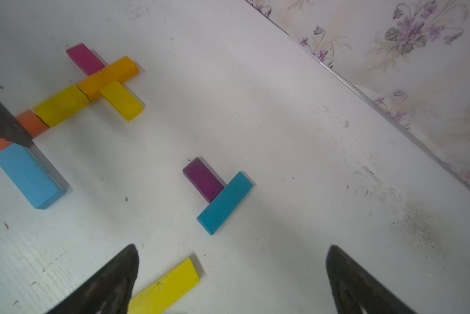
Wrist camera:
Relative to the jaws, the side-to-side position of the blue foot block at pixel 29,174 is 0.243 m to the left.
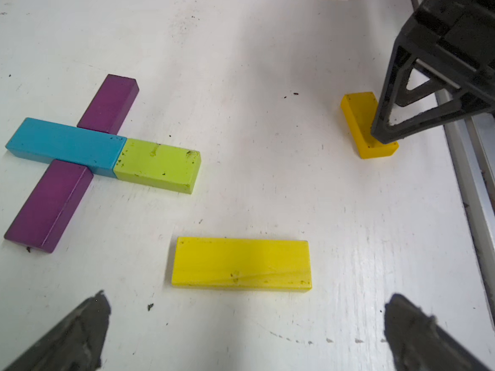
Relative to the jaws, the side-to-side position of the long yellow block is 0.004 m to the left.
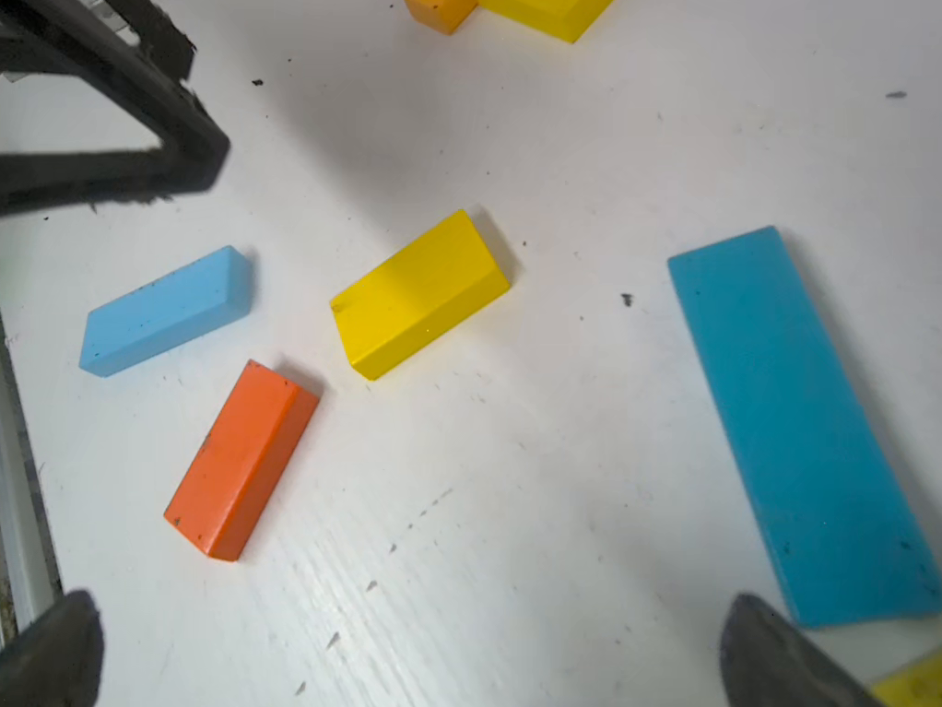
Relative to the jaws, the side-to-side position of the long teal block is 0.096 m to the right.
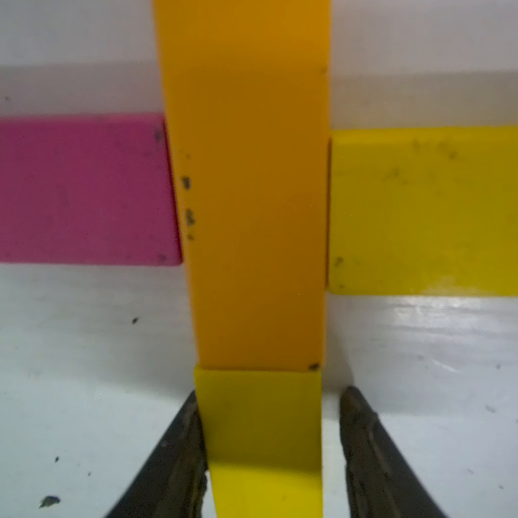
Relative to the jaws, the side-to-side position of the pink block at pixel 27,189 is 0.050 m to the left.
